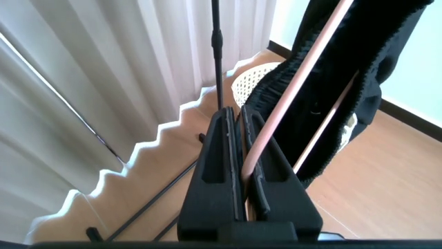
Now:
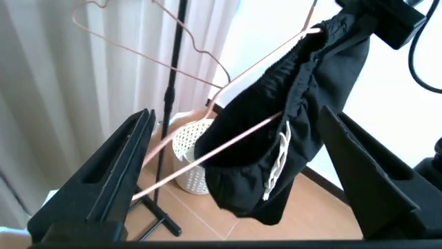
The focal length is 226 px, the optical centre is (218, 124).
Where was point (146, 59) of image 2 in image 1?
[196, 5]
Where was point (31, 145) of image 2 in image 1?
[111, 105]
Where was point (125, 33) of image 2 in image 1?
out of view
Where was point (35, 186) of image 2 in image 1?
[122, 139]
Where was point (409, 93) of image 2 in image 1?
out of view
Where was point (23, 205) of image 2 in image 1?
[117, 155]
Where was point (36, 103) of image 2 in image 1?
[105, 67]
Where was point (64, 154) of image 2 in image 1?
[138, 111]
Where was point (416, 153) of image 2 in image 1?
out of view
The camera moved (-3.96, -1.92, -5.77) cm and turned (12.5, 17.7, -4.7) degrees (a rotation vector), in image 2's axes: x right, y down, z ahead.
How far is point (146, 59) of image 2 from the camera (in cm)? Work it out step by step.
Same point in image 1: (196, 5)
Lens distortion: small
With the camera's turn undone = (196, 5) rotated by (-12.5, -17.7, 4.7) degrees = (134, 52)
Disparity in x = 134 - 146 = -12 px
Pixels from centre = 134 - 218 = -84 px
Depth = (focal length * move right - pixels from centre * move ahead) / disparity = (226 * (-3.96) - (-84) * (-5.77)) / (-12) = (-894.96 - 484.68) / (-12) = -1379.64 / (-12) = 115.0 cm
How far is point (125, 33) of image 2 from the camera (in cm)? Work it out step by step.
Same point in image 1: out of view, so can't triangulate
Depth by eye: about 98.2 cm
